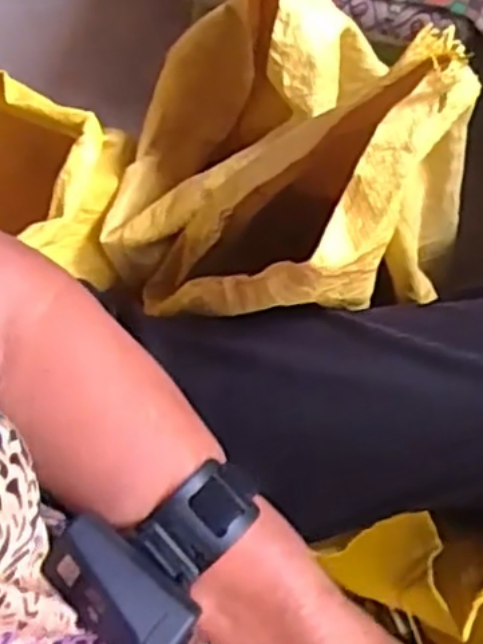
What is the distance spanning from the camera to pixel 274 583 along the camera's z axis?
1.252 ft

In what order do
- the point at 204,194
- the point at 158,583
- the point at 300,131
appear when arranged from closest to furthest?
the point at 158,583 < the point at 300,131 < the point at 204,194

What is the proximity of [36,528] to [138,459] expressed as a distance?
0.05m

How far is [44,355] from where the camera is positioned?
0.39 meters

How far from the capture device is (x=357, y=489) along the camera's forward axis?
45.9 centimetres

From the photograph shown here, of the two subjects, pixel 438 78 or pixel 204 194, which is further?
pixel 204 194

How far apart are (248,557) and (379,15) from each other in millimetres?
530

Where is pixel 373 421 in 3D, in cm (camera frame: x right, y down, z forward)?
(7.3, 5.3, 44.4)

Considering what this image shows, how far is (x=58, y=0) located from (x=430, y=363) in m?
1.00

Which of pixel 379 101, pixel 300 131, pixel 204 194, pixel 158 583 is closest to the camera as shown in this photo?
pixel 158 583

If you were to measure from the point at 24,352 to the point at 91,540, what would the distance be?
88 millimetres

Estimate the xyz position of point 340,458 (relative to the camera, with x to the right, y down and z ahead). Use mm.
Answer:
(55, 73, 448)

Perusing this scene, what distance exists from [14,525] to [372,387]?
19.8 centimetres

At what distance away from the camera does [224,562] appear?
382 mm

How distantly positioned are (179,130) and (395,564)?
39.3 centimetres

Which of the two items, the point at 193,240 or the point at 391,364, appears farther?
the point at 193,240

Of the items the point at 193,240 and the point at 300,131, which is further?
the point at 193,240

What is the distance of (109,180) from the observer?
26.05 inches

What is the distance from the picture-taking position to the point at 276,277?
18.21 inches

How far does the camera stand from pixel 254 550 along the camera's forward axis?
0.38 metres

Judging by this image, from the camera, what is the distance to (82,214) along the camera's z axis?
0.64m

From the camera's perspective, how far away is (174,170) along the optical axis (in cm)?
71.0

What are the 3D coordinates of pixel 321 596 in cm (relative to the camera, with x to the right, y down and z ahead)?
(3.8, 12.6, 39.1)
